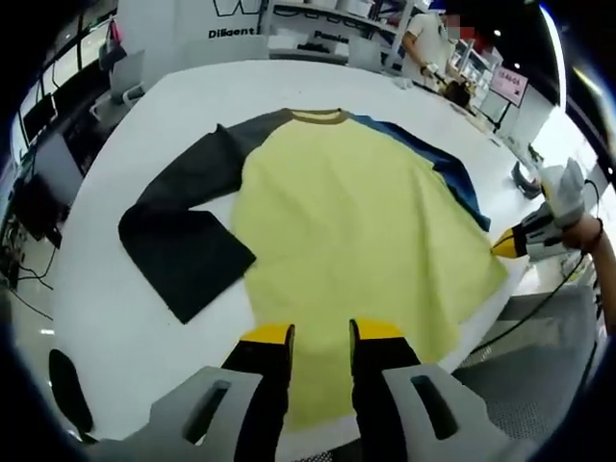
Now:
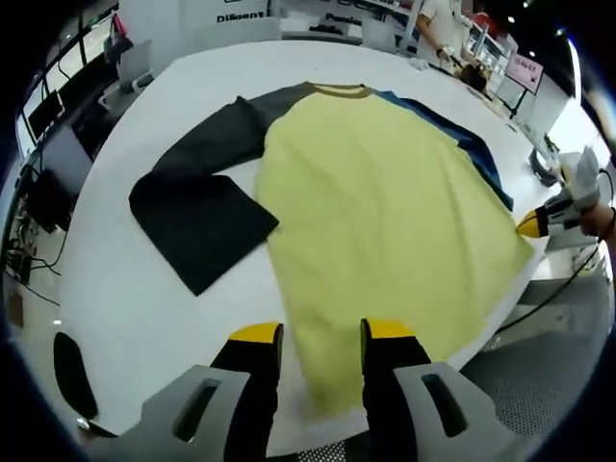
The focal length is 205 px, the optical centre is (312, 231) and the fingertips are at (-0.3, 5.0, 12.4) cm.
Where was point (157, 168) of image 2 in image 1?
[143, 199]
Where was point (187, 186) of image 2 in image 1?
[170, 219]
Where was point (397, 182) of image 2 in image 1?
[368, 212]
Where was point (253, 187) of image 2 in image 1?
[231, 221]
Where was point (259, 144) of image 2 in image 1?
[237, 176]
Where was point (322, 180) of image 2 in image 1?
[296, 213]
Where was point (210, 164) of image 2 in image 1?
[192, 195]
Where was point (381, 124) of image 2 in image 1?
[356, 151]
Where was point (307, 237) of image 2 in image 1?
[281, 270]
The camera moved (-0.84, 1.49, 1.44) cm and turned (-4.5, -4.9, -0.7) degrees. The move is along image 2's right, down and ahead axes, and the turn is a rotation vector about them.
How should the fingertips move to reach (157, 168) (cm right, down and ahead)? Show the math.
Same point in image 1: (143, 199)
Lens distortion: too large to triangulate
Estimated depth ≈ 16.6 cm
Right of the camera ≈ -16.8 cm
Down from the camera ≈ -6.7 cm
From the fingertips = (right, down, depth) − fingertips = (-16.8, -6.7, 16.6) − (-0.3, 5.0, 12.4) = (-16.5, -11.7, 4.2) cm
If I closed now, would that point be between the fingertips? no
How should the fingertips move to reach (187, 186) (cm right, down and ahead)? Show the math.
Same point in image 1: (170, 219)
Lens distortion: too large to triangulate
Estimated depth ≈ 16.3 cm
Right of the camera ≈ -11.8 cm
Down from the camera ≈ -4.2 cm
From the fingertips = (right, down, depth) − fingertips = (-11.8, -4.2, 16.3) − (-0.3, 5.0, 12.4) = (-11.5, -9.2, 3.9) cm
If I closed now, would that point be between the fingertips? no
